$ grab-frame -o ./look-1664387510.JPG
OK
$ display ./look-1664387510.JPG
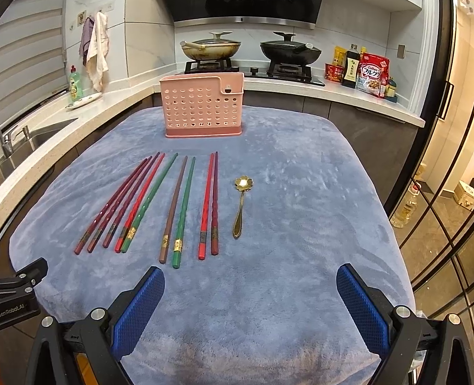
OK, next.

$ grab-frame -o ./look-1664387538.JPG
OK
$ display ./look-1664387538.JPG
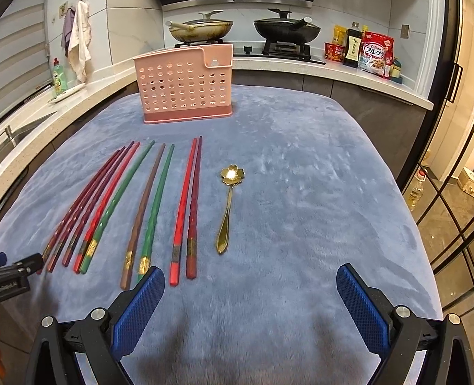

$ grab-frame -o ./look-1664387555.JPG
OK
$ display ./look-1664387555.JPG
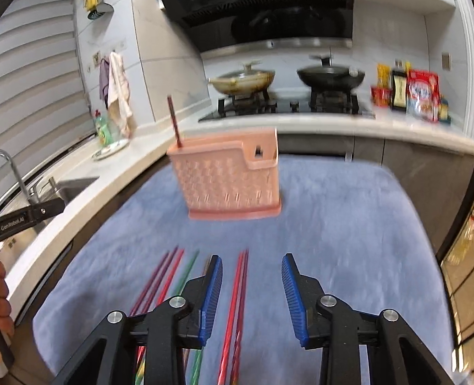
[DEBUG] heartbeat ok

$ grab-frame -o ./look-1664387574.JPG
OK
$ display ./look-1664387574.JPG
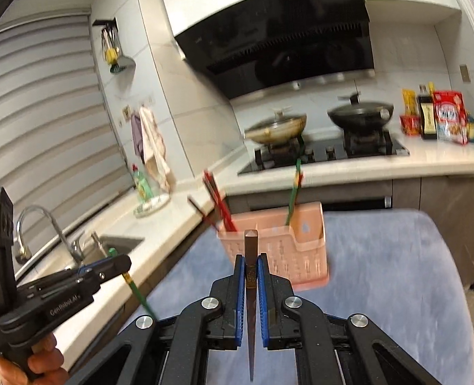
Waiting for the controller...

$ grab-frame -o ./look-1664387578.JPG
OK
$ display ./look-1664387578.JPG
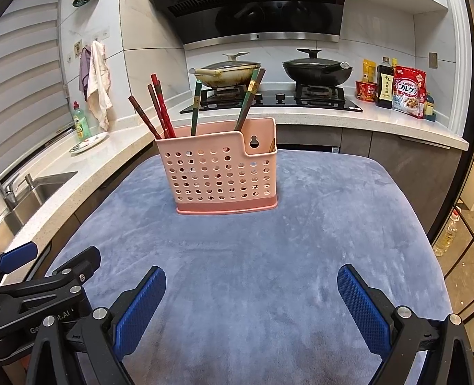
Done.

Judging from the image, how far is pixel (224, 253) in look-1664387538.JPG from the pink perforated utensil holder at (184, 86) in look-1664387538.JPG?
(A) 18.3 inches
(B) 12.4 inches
(B) 12.4 inches

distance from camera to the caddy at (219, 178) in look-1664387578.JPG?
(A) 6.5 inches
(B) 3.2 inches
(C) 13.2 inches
(C) 13.2 inches

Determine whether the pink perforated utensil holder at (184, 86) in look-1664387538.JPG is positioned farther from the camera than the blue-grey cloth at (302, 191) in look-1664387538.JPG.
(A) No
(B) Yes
(B) Yes

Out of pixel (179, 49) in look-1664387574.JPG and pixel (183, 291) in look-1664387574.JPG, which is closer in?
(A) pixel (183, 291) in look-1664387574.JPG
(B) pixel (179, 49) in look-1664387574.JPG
(A) pixel (183, 291) in look-1664387574.JPG

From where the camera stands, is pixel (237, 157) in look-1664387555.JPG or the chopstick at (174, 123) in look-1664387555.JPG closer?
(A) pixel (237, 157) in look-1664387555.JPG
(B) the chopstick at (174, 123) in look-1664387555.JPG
(A) pixel (237, 157) in look-1664387555.JPG

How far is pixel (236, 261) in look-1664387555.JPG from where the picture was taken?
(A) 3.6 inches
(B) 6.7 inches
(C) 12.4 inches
(C) 12.4 inches

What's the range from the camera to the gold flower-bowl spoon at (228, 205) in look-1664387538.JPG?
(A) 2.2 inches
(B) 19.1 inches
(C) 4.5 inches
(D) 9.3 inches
(D) 9.3 inches

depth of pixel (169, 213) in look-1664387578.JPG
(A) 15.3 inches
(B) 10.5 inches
(A) 15.3 inches

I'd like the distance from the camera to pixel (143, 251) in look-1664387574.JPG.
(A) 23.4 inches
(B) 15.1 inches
(A) 23.4 inches

